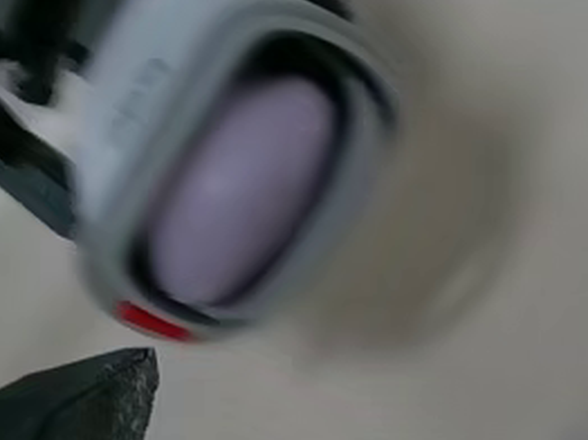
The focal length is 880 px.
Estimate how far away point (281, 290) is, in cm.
17.7
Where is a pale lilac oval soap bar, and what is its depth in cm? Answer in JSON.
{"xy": [236, 203], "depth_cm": 16.4}
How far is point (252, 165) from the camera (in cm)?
16.3
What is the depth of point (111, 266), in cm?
16.8
